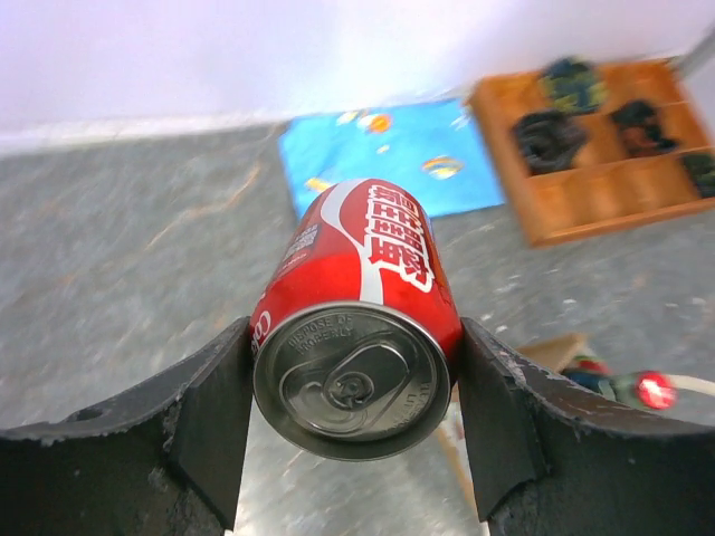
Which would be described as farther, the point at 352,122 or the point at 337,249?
the point at 352,122

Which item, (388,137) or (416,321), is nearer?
(416,321)

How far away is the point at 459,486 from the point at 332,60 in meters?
0.532

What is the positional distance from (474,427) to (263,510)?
42.1 centimetres

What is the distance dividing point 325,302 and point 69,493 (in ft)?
0.208

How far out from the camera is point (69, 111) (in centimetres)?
52.5

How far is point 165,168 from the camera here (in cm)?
56.0

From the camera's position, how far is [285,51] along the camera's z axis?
515 mm

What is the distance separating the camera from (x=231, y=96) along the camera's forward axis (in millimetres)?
559

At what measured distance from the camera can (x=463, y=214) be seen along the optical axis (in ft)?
1.994

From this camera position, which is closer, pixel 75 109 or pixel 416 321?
pixel 416 321

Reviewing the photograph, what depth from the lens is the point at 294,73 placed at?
1.794ft

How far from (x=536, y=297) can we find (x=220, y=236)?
0.421m

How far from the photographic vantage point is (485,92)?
25.04 inches

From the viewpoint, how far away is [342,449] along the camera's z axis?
126mm

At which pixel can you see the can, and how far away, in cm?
(360, 314), 10.8 cm

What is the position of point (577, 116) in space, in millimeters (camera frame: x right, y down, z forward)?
(316, -224, 642)

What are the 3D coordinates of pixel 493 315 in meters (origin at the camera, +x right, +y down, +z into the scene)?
(0.168, 0.063, 0.567)
